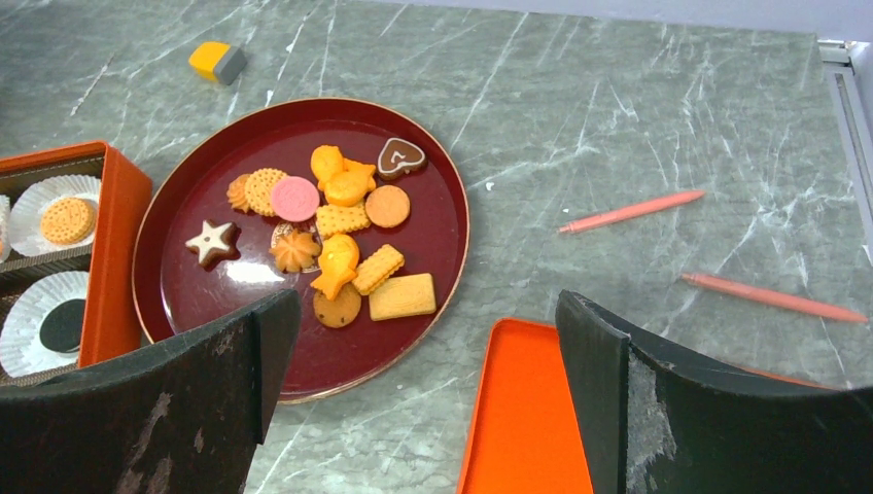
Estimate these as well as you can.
Swinging the camera to the right, is the pink round lost from view later or earlier than the middle of the current shot? Return JSON.
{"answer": "earlier"}
For a grab at the centre of this view, which way should the robot correct to get the dark red plate @ (186, 295), right or left? Return JSON.
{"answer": "left"}
A hand reaching in from which edge of the photo is less likely to knock the pink round, left or right? Return JSON.
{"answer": "right"}
